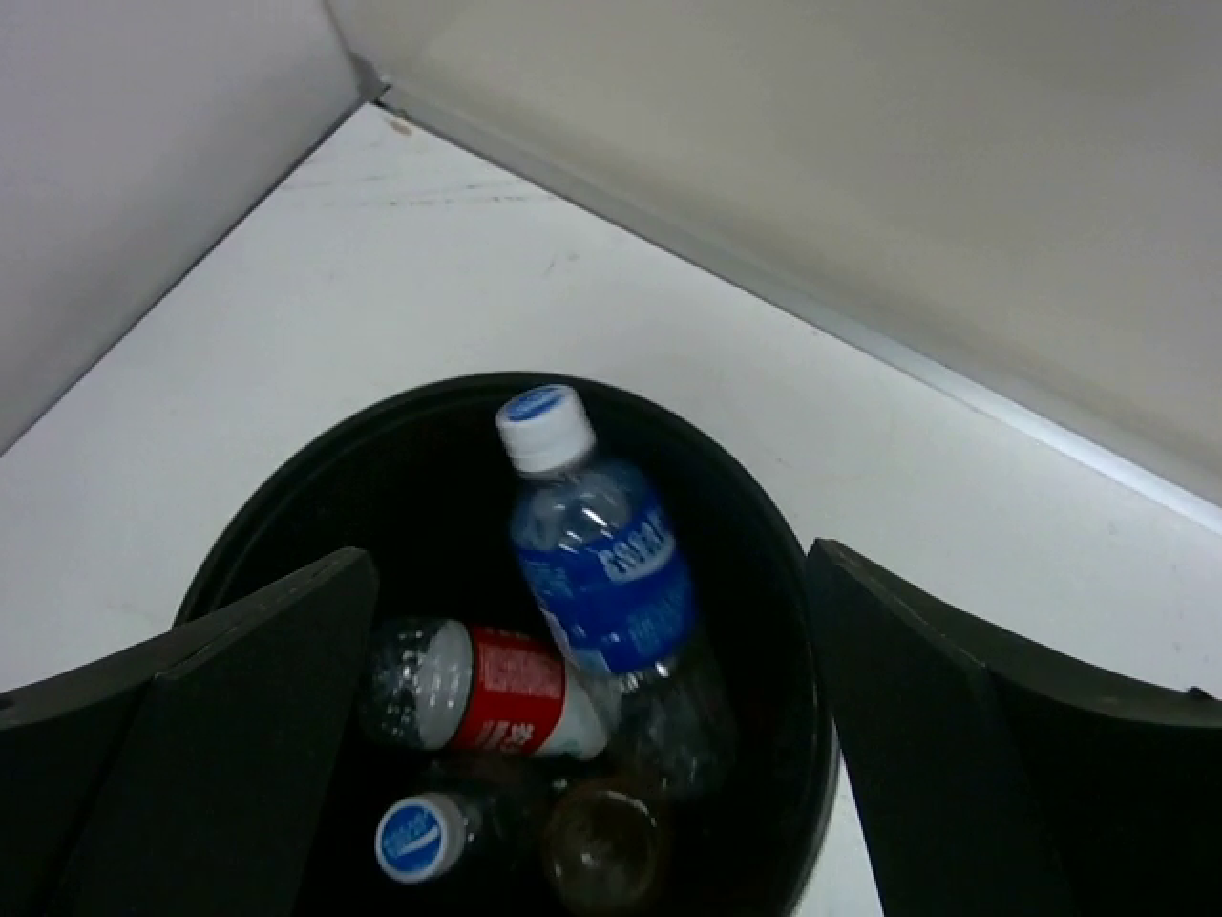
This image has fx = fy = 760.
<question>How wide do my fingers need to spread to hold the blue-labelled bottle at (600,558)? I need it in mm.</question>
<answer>65</answer>
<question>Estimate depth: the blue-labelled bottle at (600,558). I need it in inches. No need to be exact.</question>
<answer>12</answer>
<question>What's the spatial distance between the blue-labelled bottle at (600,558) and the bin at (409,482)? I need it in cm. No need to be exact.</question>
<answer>9</answer>
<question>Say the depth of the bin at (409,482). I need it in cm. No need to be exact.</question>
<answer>33</answer>
